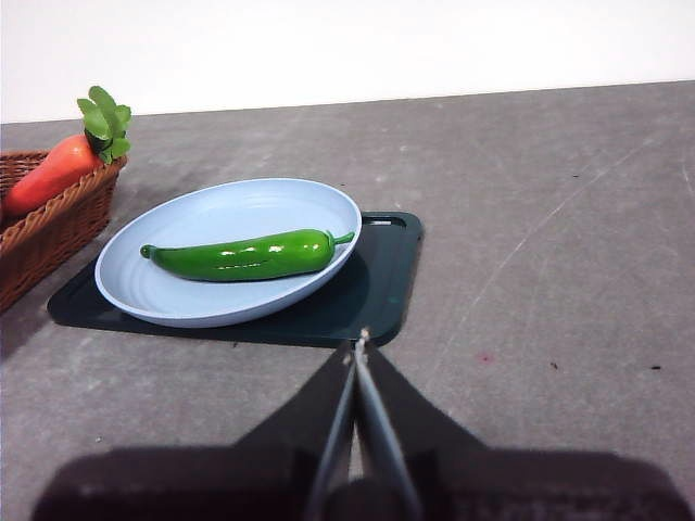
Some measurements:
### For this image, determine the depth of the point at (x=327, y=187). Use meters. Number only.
0.416

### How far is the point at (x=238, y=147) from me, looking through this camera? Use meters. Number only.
0.633

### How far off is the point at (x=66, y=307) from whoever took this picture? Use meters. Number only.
0.370

